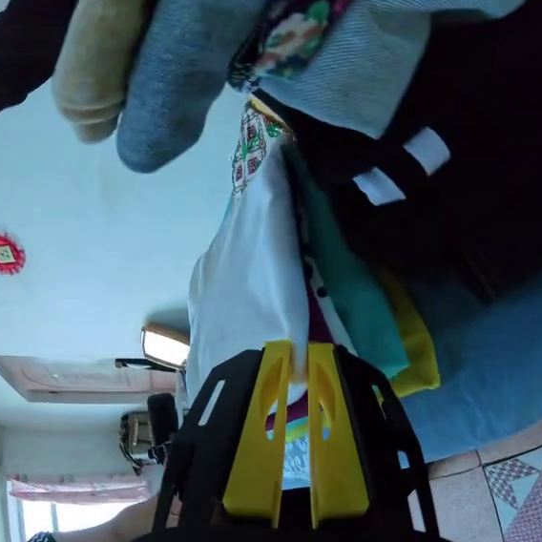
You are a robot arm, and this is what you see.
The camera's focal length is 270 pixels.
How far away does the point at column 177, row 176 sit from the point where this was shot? around 118.9 centimetres
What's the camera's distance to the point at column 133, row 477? around 301.9 centimetres
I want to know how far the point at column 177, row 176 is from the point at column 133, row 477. around 433.5 centimetres
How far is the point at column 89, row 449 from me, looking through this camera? around 310.0 centimetres
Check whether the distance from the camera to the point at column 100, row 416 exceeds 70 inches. yes
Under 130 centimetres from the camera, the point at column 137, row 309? no
